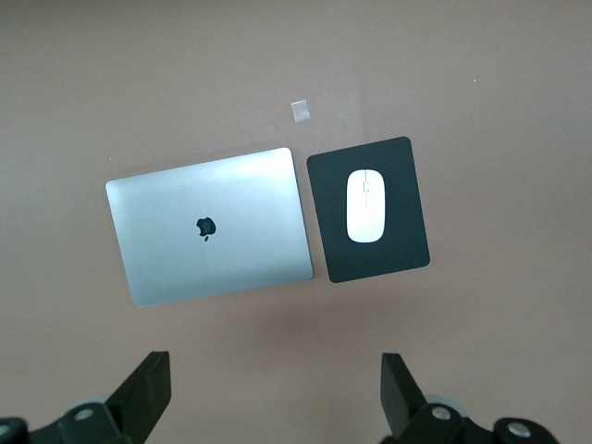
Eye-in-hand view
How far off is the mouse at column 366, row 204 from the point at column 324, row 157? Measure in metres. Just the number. 0.099
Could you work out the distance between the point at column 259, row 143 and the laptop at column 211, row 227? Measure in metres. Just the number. 0.151
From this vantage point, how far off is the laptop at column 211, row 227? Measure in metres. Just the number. 0.567
